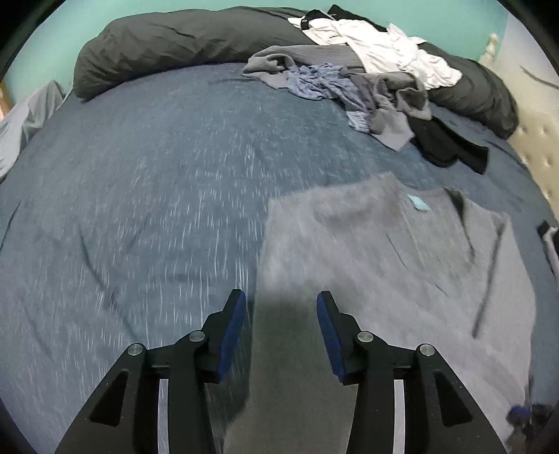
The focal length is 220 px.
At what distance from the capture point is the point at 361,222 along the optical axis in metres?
0.193

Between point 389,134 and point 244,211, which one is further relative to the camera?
point 389,134

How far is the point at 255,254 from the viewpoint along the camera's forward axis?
0.182 metres

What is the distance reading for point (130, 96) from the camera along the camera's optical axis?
1.096 ft

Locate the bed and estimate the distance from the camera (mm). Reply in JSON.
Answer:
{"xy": [139, 209], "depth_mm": 194}

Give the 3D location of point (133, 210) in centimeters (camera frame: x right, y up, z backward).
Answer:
(-15.7, 3.0, -19.2)

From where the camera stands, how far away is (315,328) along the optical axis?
0.141 metres

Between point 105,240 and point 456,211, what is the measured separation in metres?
0.443

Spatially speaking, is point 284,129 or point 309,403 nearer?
point 309,403

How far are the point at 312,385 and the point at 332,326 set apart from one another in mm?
69

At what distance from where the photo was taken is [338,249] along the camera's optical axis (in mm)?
177

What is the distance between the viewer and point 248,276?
17.1 centimetres

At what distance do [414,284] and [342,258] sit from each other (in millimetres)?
75

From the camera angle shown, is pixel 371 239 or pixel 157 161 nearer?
pixel 371 239

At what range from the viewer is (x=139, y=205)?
196mm

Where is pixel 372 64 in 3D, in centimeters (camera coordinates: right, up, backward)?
(22.7, 42.4, -36.1)

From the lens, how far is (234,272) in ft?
0.563

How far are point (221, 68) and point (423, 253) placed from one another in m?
0.570
